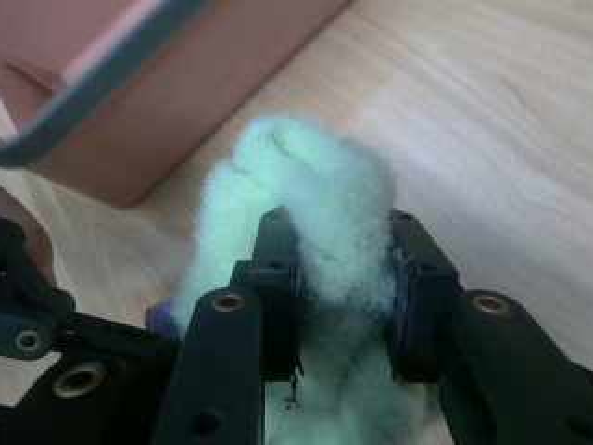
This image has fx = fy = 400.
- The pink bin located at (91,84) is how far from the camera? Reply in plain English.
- About 18.4 centimetres.
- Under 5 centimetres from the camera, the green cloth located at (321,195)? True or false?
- False
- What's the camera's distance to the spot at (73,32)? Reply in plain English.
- I'd say 33.0 centimetres.
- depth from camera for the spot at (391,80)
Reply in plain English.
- 22.8 centimetres or so.
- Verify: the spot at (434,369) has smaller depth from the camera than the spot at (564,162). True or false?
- True
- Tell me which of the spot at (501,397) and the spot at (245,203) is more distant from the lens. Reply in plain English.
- The spot at (245,203) is deeper.
